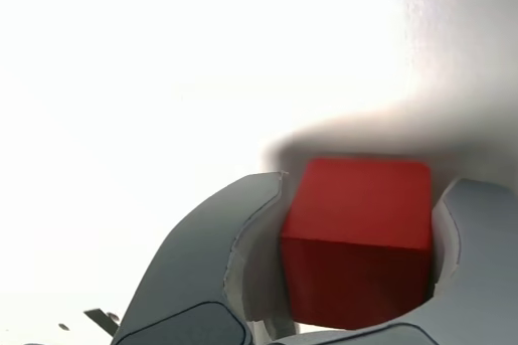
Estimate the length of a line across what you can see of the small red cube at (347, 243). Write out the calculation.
True span ≈ 3.9 cm
Edge pixels: (280, 243), (432, 243)
Span in the image = 432 - 280 = 152 px
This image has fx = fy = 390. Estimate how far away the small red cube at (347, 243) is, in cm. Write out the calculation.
Depth = focal length · true span / span in the image = 390 · 3.9 / 152 = 10.0 cm
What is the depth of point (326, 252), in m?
0.10
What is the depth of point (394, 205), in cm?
10.9
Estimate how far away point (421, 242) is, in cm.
9.7
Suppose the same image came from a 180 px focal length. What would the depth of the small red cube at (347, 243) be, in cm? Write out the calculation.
Depth = focal length · true span / span in the image = 180 · 3.9 / 152 = 4.6 cm
